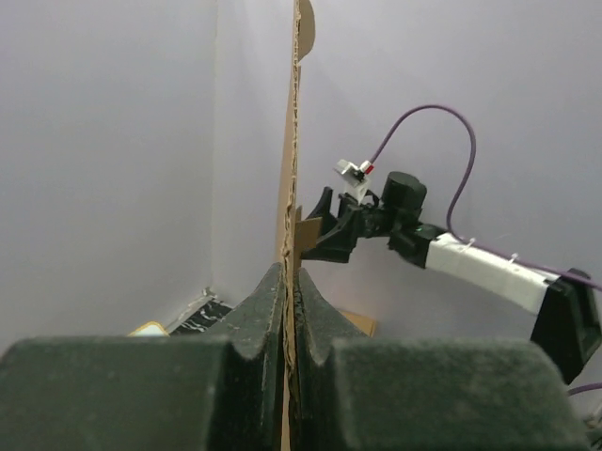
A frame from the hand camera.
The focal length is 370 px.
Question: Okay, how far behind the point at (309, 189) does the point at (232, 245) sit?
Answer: 0.191 m

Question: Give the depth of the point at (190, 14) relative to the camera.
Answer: 0.792 m

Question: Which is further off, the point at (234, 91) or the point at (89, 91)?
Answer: the point at (234, 91)

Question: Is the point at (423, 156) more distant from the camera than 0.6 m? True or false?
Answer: true

